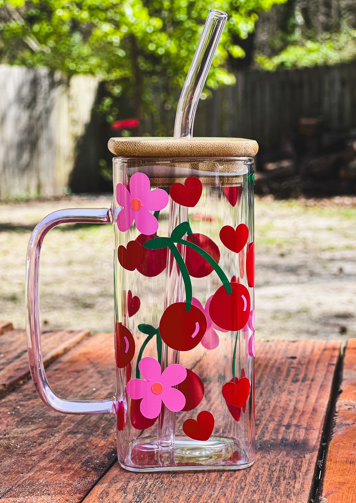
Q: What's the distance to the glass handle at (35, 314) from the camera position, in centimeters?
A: Close to 41.2 centimeters.
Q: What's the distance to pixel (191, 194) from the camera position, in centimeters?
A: Close to 39.9 centimeters.
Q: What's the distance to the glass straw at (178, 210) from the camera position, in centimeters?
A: Close to 40.0 centimeters.
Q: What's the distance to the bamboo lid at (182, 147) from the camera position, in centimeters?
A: Close to 38.6 centimeters.
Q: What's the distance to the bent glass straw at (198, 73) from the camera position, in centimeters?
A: Close to 40.5 centimeters.
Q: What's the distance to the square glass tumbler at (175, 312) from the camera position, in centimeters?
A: Close to 40.0 centimeters.
